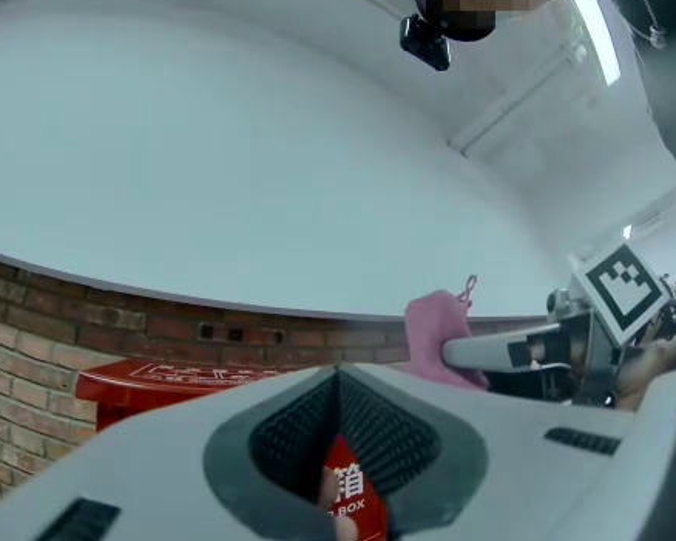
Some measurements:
Operator: From the camera, how far is the surface at column 471, row 73, in centimetres? Leave out the unit.
Robot: 120.5
Operator: What's the depth of the surface at column 349, row 105 in this frame, in centimetres? Leave out the unit.
Robot: 98.0
Operator: Estimate the distance between the camera and the surface at column 185, row 124. [centimetres] Leave out the unit.
Robot: 53.1
Operator: Is the surface at column 260, row 53 nearer the camera than the surface at column 261, row 272 is? Reply YES or NO.
Robot: NO.
